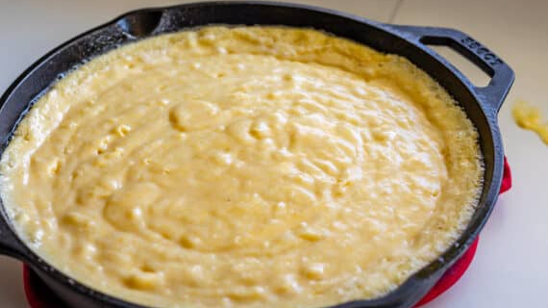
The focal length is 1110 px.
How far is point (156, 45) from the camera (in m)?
0.58
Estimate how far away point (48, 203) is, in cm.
49.4
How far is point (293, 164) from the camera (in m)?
0.51
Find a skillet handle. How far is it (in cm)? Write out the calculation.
Pixel: (471, 55)
Opposite edges: (390, 25), (509, 89)
Apparent size = √((509 − 390)² + (89 − 25)²) = 135 px
Real size ≈ 6.5 cm
Depth = focal length × real size ÷ apparent size = 1110 × 6.5 ÷ 135 = 53.4 cm
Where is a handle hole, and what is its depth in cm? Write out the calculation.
Pixel: (462, 65)
Opposite edges: (427, 44), (488, 83)
Apparent size = √((488 − 427)² + (83 − 44)²) = 72 px
Real size ≈ 4.1 cm
Depth = focal length × real size ÷ apparent size = 1110 × 4.1 ÷ 72 = 63.2 cm
